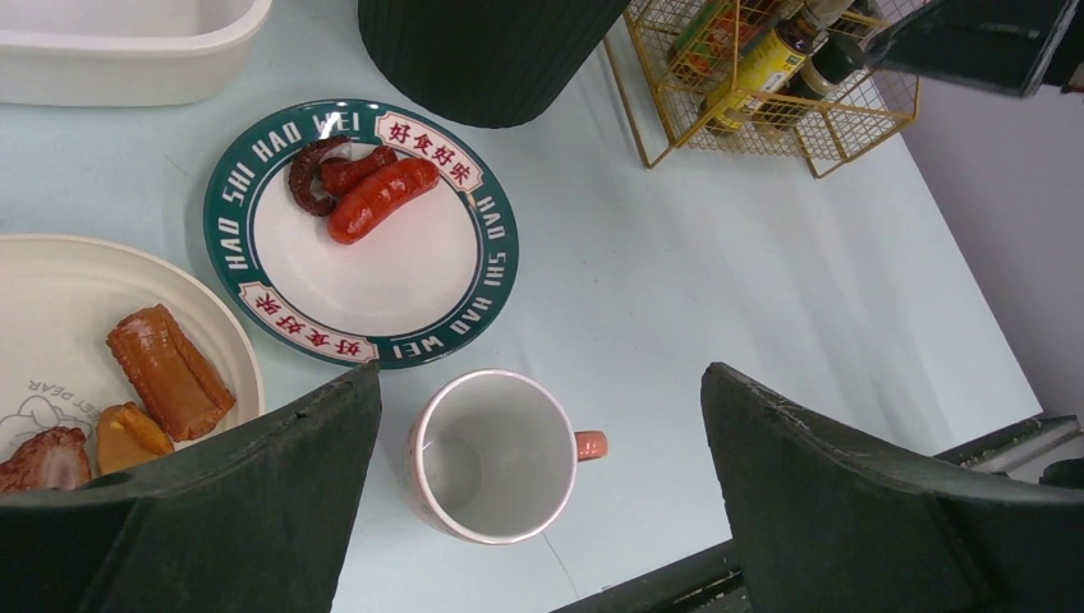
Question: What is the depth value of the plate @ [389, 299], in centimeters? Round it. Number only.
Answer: 37

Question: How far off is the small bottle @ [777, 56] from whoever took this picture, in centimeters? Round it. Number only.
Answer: 45

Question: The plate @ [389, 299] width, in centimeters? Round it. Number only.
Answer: 20

